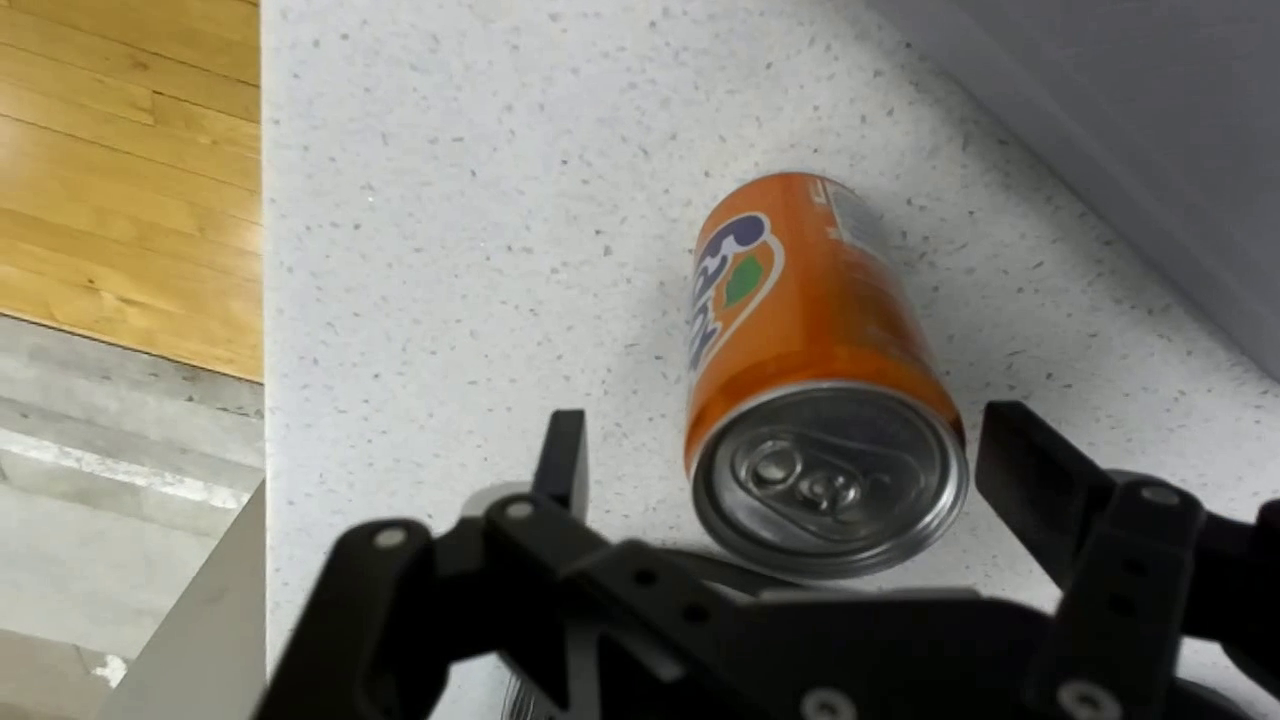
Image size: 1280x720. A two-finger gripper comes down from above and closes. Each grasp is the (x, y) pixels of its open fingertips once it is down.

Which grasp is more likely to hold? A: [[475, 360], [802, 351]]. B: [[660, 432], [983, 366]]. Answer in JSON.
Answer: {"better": "B", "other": "finger_hits_object"}

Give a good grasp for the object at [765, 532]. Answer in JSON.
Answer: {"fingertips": [[649, 418], [989, 368]]}

